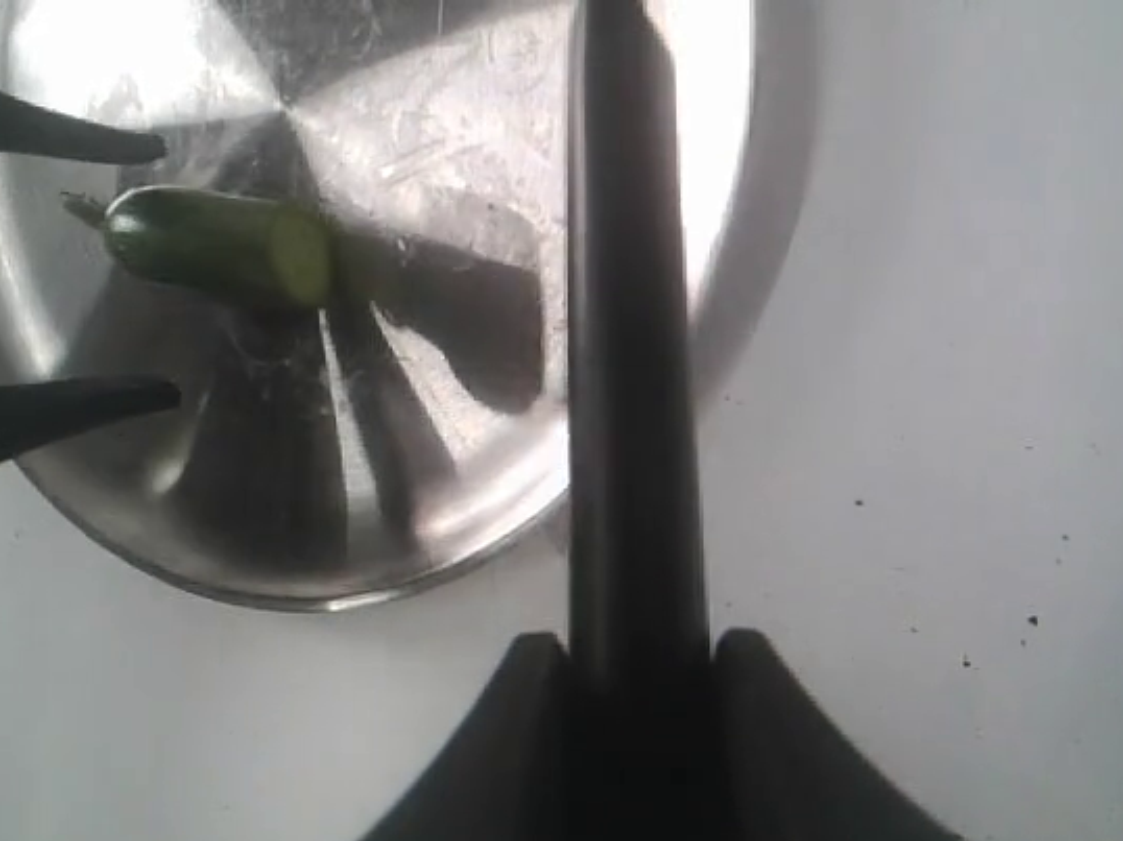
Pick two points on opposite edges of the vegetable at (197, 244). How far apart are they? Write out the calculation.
Physical size ≈ 2.6 cm
Opposite edges: (191, 287), (205, 190)
Size in pixels = √((205 - 191)² + (287 - 190)²) = 98 px
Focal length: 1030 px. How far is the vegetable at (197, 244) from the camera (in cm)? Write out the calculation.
Depth = focal length · physical size / size in pixels = 1030 · 2.6 / 98 = 27.3 cm
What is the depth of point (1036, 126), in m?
0.220
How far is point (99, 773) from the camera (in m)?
0.329
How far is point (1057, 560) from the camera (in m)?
0.223
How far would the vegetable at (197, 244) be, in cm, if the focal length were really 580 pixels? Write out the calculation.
Depth = focal length · physical size / size in pixels = 580 · 2.6 / 98 = 15.4 cm
